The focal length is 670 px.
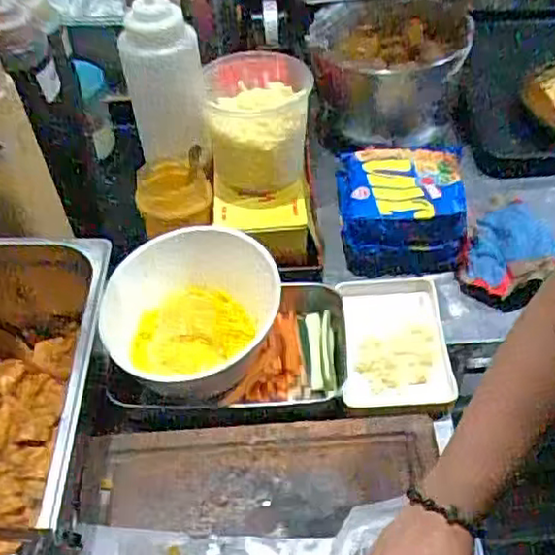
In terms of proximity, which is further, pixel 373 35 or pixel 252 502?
pixel 373 35

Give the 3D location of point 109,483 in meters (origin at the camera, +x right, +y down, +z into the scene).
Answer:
(-0.142, 0.174, 0.559)

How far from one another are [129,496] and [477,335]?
1.257 feet

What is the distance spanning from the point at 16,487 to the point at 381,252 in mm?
444

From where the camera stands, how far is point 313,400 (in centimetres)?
63.1

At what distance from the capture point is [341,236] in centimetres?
75.4

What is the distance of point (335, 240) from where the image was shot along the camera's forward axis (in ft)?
2.493

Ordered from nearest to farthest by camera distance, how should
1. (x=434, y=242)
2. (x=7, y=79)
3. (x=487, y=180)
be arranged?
1. (x=7, y=79)
2. (x=434, y=242)
3. (x=487, y=180)

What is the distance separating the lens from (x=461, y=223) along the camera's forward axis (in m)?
0.741

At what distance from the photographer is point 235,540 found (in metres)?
0.516

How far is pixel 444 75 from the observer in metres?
0.848

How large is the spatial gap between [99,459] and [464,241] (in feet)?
1.477

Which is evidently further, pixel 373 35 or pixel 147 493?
pixel 373 35

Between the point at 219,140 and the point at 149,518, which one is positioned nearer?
the point at 149,518

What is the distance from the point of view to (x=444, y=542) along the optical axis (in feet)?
1.437

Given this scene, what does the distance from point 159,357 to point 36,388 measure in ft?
0.395

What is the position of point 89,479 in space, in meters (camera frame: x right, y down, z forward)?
(-0.159, 0.171, 0.560)

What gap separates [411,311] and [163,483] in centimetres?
32.5

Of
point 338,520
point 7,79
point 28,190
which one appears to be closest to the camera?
point 338,520

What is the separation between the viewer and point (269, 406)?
1.981ft

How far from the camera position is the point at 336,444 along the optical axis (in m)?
0.573

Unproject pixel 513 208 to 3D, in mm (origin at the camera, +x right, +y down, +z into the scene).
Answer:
(284, -83, 810)

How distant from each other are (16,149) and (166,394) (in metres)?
0.256
